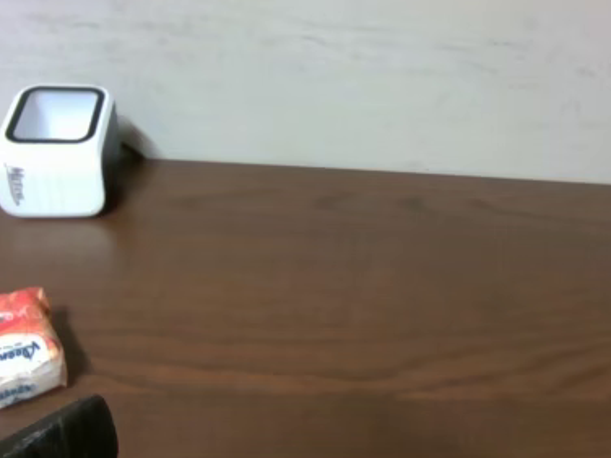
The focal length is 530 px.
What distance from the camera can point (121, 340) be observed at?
14.16 inches

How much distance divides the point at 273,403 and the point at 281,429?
0.79 inches

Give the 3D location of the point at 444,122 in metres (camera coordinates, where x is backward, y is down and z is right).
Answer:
(-0.586, -0.120, 0.158)

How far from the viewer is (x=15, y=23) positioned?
57.0 cm

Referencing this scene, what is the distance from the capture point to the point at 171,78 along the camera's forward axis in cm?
58.5

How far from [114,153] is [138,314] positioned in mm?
218

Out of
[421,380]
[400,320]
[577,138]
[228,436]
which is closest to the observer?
[228,436]

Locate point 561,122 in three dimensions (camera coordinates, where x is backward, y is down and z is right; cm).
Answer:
(-57.7, -12.3, 29.4)

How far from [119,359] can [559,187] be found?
0.499 meters

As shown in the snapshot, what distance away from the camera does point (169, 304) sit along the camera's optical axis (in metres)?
0.393

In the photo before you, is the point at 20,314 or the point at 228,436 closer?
the point at 228,436

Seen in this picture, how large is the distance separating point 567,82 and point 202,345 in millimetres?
474

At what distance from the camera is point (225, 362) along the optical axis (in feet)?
1.116

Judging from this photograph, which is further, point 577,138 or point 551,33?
point 577,138

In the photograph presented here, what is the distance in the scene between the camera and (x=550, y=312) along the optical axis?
1.261 ft

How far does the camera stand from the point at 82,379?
329 mm

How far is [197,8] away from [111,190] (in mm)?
200

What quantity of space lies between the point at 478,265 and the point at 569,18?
0.964 ft

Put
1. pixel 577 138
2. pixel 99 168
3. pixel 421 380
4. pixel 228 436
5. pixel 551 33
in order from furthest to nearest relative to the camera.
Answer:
1. pixel 577 138
2. pixel 551 33
3. pixel 99 168
4. pixel 421 380
5. pixel 228 436

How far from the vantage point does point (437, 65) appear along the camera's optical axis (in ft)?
1.832

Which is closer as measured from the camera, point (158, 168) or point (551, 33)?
point (551, 33)

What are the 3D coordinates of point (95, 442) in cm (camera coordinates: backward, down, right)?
(-9.1, 3.6, -3.4)

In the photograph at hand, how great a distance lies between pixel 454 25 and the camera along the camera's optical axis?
53.8cm
